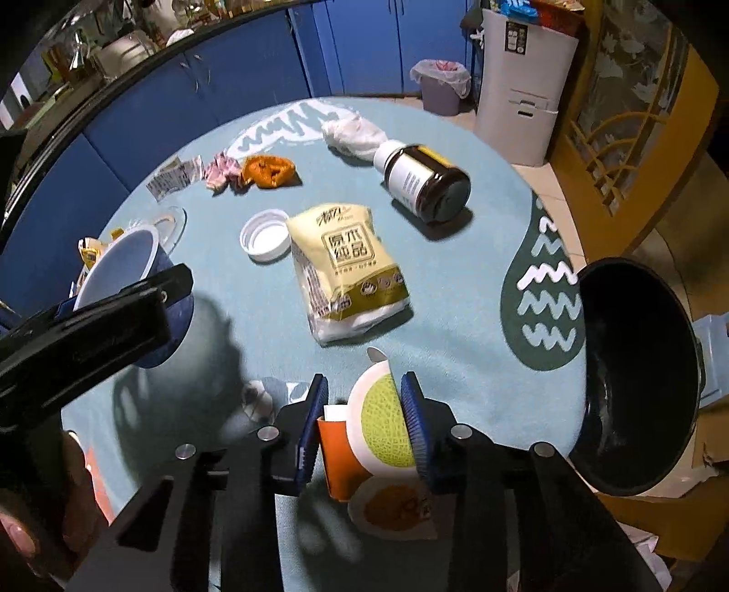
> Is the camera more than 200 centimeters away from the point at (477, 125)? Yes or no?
no
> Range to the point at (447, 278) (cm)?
~16.8 centimeters
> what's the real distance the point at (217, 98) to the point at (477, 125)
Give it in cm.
~102.9 centimeters
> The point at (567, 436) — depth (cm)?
~11.8 centimeters
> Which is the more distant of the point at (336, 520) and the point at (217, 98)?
the point at (217, 98)
